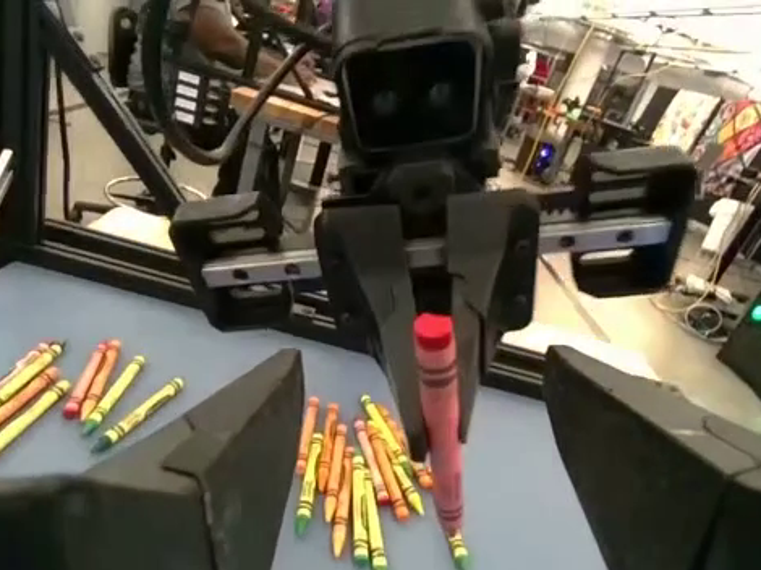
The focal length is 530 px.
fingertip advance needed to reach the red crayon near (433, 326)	1 cm
